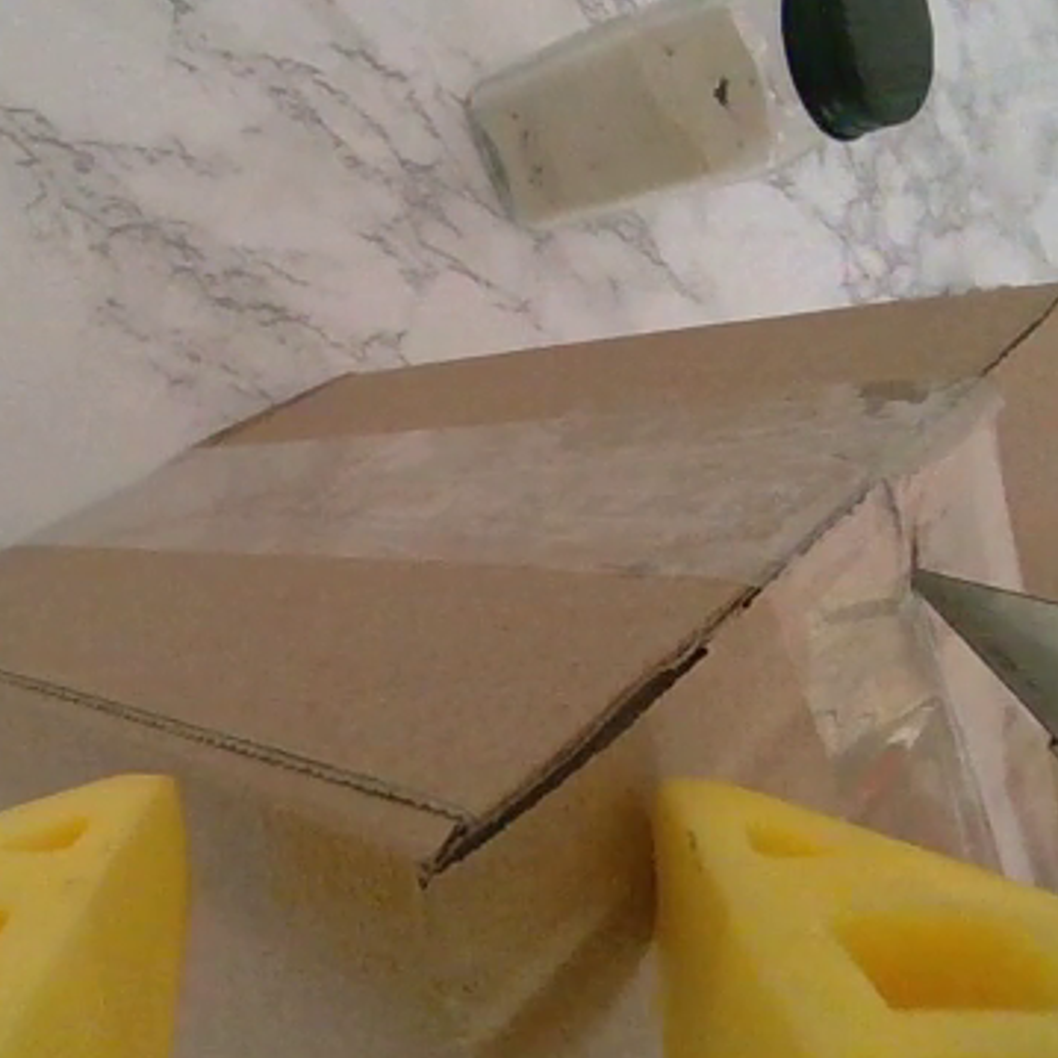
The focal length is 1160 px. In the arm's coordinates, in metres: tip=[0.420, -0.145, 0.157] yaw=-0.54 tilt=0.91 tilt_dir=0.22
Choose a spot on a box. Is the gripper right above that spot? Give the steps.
Box: pixel (425, 617)
Going straight down, the gripper lands at: (411, 840)
Error right in the image ≈ 0.019 m
Error up in the image ≈ 0.016 m
Image right, in the arm's axes = (cos(yaw), sin(yaw)) = (cos(-0.54), sin(-0.54)) = (0.858, -0.514)
Image up, in the arm's axes = (-sin(yaw), cos(yaw)) = (0.514, 0.858)
Move = error right * image right + error up * image up = 0.019 * (0.858, -0.514) + 0.016 * (0.514, 0.858) = (0.025, 0.004) m
Goal = tip + move = (0.420, -0.145) + (0.025, 0.004) = (0.445, -0.141) m
Length of the move = sqrt(0.025^2 + 0.004^2) = 0.025 m
Lined up (within 0.02 m)? 0.025 >= 0.02, so no
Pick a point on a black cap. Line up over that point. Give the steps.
Black cap: pixel (859, 30)
Going straight down, the gripper lands at: (411, 840)
Error right in the image ≈ 0.159 m
Error up in the image ≈ 0.133 m
Image right, in the arm's axes = (cos(yaw), sin(yaw)) = (cos(-0.54), sin(-0.54)) = (0.858, -0.514)
Image up, in the arm's axes = (-sin(yaw), cos(yaw)) = (0.514, 0.858)
Move = error right * image right + error up * image up = 0.159 * (0.858, -0.514) + 0.133 * (0.514, 0.858) = (0.205, 0.032) m
Goal = tip + move = (0.420, -0.145) + (0.205, 0.032) = (0.625, -0.113) m
Length of the move = sqrt(0.205^2 + 0.032^2) = 0.207 m
Lined up already (within 0.02 m)? 0.207 >= 0.02, so no
